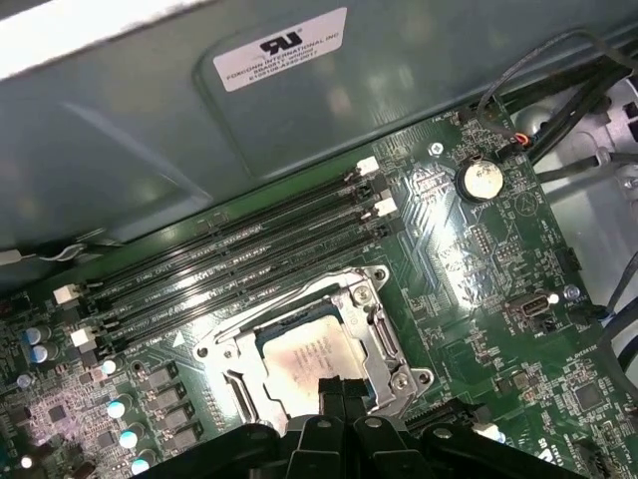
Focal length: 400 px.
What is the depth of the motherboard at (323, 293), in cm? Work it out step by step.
Physical size ≈ 28.8 cm
Edge pixels: (14, 293), (586, 293)
Size in the image = 586 - 14 = 572 px
Distance from the camera = focal length * physical size / size in the image = 400 * 28.8 / 572 = 20.1 cm
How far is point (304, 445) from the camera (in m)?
0.10
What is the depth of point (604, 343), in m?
0.19
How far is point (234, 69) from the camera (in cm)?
8.7
